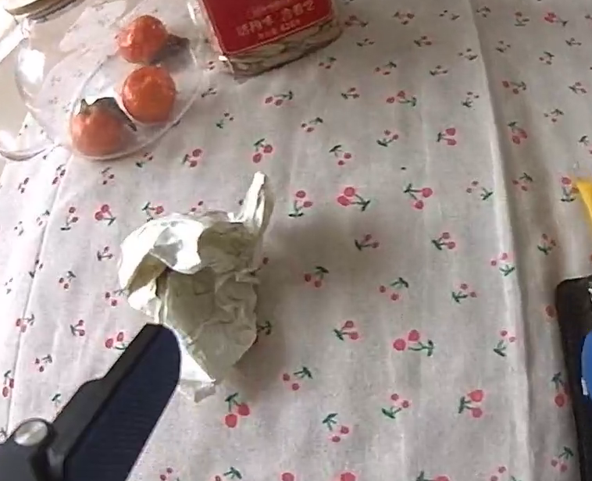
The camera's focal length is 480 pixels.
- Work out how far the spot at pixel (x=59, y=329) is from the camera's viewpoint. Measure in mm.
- 263 millimetres
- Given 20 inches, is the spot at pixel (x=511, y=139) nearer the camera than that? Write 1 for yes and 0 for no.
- 1
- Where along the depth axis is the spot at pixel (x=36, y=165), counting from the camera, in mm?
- 333 millimetres
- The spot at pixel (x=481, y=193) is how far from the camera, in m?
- 0.245 metres
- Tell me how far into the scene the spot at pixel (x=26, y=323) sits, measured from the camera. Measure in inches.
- 10.6 inches
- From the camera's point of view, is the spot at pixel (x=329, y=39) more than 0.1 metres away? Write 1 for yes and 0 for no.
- 1
